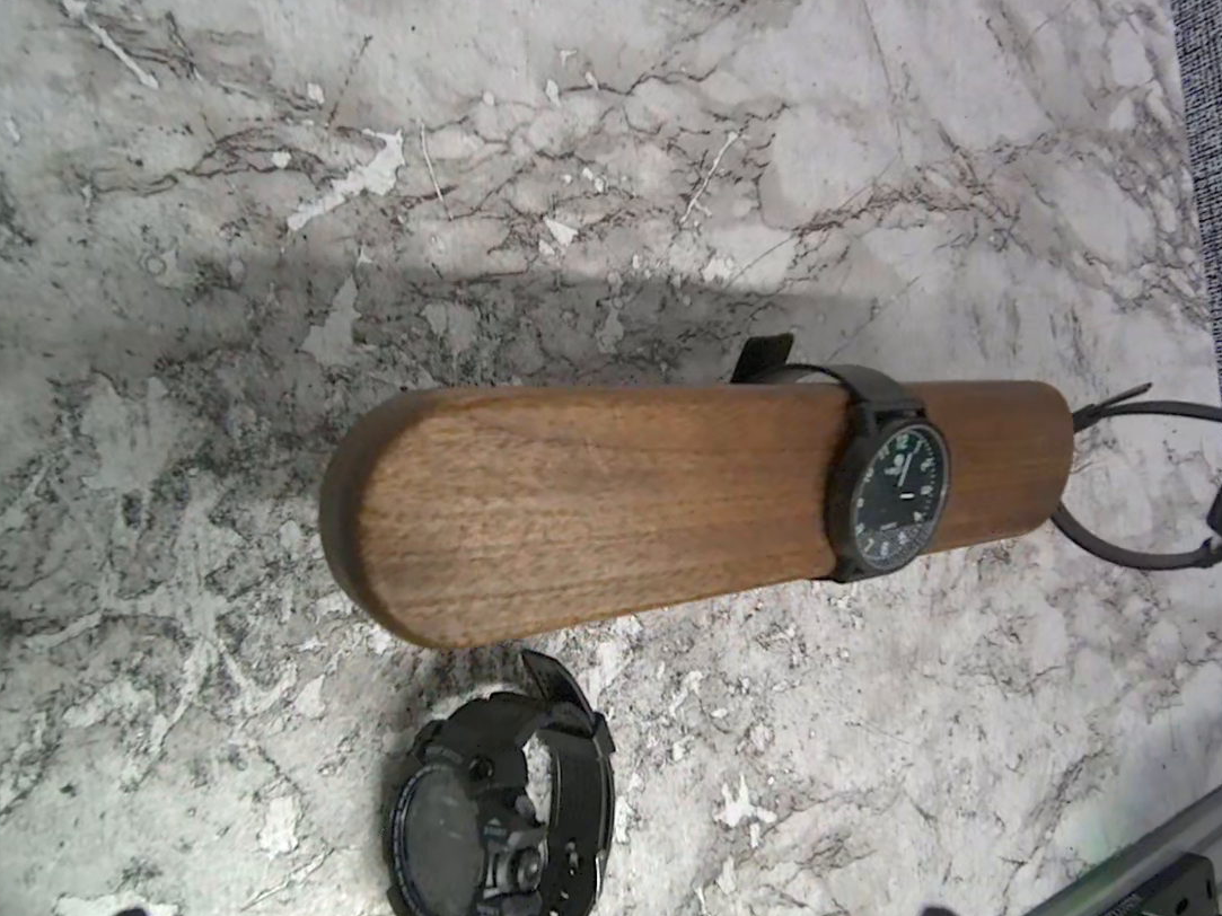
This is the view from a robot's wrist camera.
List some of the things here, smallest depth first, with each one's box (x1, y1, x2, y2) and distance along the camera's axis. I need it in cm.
1. brown wooden block: [320, 381, 1072, 648], 14.2 cm
2. black wristwatch: [732, 334, 951, 582], 19.3 cm

